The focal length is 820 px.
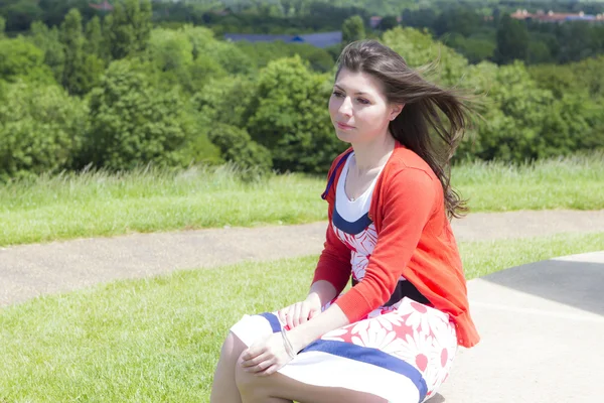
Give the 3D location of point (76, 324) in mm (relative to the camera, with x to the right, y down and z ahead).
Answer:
(-1267, 691, 4594)

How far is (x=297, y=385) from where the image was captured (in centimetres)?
236

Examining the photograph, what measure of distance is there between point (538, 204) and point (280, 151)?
4919cm

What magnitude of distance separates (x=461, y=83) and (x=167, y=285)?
118 inches

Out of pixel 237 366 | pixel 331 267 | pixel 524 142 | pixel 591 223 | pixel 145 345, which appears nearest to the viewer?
pixel 237 366

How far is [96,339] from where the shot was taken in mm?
4324

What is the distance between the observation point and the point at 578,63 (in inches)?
2810

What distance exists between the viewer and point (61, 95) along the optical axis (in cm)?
6550

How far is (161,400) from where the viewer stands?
3.43 m

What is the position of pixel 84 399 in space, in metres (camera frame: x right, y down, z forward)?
(-0.92, 0.84, 3.47)

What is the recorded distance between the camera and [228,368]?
99.2 inches

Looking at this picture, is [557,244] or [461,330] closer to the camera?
[461,330]

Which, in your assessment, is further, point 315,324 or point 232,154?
point 232,154

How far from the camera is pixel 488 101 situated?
2.70 meters

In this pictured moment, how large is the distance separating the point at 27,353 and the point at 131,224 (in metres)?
2.94

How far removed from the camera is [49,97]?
61.2 metres

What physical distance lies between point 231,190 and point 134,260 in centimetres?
327

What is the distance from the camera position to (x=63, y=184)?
9.27m

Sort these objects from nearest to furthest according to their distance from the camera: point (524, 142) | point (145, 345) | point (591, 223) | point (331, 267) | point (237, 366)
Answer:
point (237, 366), point (331, 267), point (145, 345), point (591, 223), point (524, 142)

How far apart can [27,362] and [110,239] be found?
282 centimetres

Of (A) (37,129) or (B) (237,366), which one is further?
(A) (37,129)

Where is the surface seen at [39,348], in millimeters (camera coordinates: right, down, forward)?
(-1347, 753, 4211)

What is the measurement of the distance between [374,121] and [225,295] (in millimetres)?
2758
